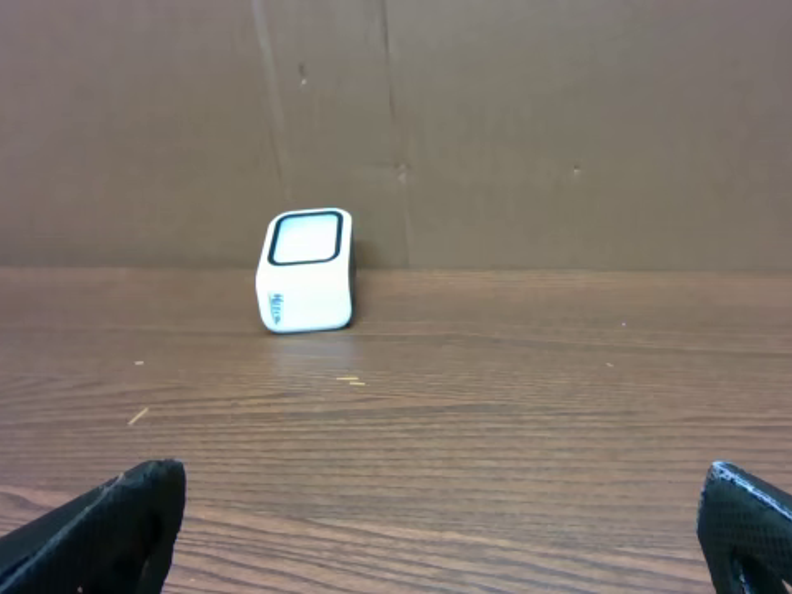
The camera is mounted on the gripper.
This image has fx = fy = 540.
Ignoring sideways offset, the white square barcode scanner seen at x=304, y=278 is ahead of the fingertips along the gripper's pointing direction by 40 centimetres.
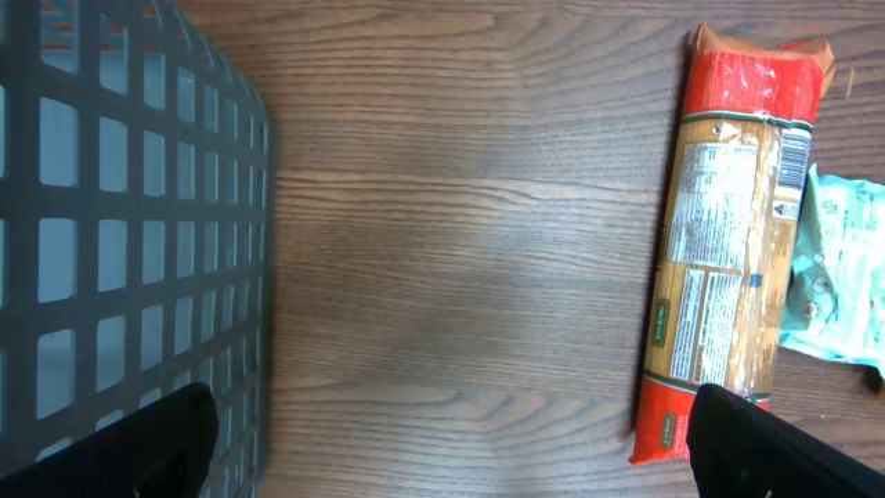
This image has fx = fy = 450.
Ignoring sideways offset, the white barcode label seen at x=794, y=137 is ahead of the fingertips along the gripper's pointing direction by 22 centimetres.
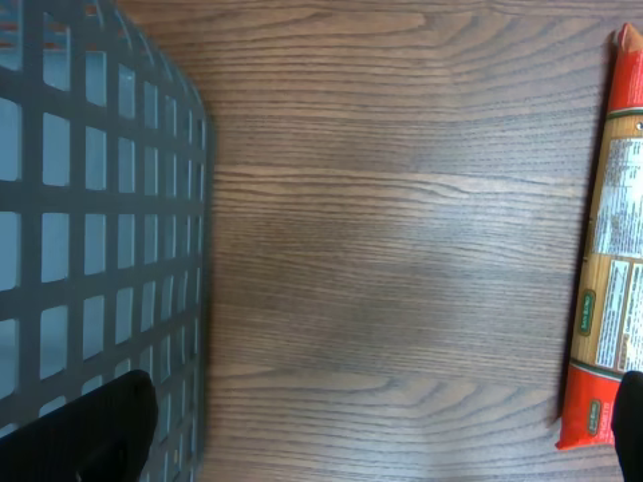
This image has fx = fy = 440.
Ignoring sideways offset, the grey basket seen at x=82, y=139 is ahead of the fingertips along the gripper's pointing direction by 12 centimetres.
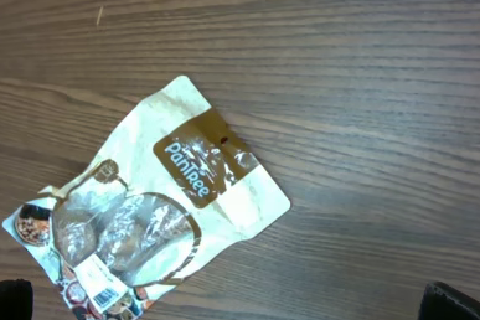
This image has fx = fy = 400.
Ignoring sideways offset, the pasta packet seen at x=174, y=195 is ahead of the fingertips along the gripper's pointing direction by 23 centimetres.
